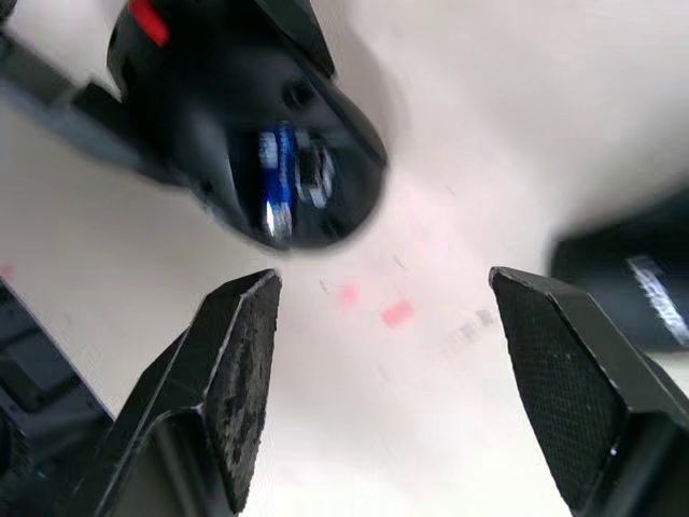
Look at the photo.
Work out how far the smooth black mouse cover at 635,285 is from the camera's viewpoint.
4.8 inches.
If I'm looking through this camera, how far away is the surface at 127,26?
5.0 inches.
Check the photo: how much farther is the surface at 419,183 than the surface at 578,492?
3.0 inches.
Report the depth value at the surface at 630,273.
4.8 inches.
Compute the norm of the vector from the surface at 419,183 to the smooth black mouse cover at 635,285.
2.9 inches.
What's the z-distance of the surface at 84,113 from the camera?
4.8 inches.
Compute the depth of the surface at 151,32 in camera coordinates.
4.8 inches.
